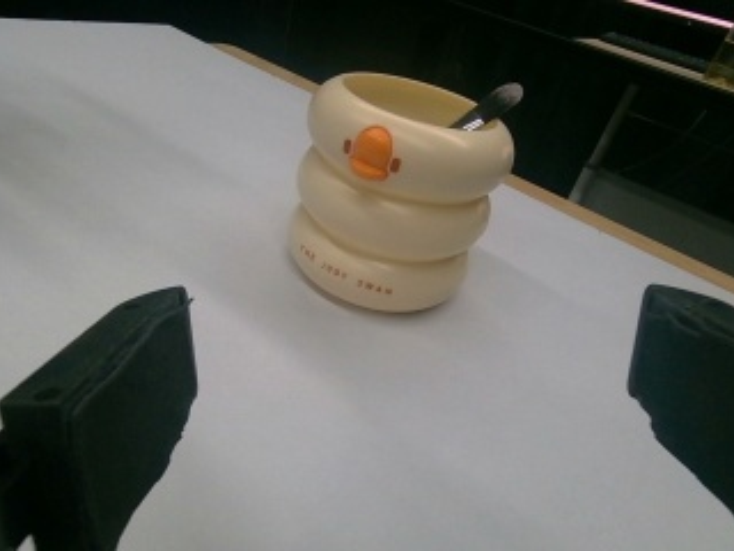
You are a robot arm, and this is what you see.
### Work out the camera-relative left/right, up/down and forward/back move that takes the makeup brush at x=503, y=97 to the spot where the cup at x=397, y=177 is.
left: 5.4 cm, down: 4.6 cm and back: 3.3 cm

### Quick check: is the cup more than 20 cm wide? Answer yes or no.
no

